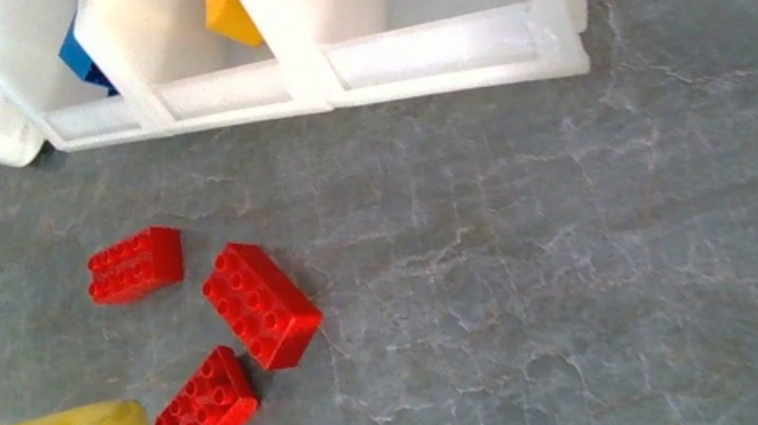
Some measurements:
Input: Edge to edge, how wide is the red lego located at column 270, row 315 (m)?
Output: 0.035 metres
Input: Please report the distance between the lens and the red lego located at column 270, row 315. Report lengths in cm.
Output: Around 29.2 centimetres.
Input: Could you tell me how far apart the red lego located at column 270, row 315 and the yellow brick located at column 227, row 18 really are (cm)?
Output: The distance is about 15.5 centimetres.
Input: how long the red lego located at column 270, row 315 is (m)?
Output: I'd say 0.064 metres.
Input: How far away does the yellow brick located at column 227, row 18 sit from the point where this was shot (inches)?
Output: It's 12.8 inches away.
